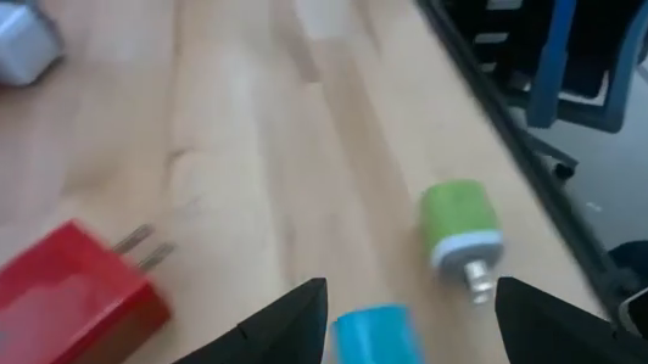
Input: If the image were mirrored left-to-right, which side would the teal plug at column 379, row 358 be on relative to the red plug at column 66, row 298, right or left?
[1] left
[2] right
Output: [1] left
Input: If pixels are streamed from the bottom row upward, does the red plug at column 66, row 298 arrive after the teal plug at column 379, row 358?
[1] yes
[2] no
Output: [1] yes
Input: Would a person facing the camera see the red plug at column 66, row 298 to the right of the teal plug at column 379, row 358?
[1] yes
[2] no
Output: [1] yes
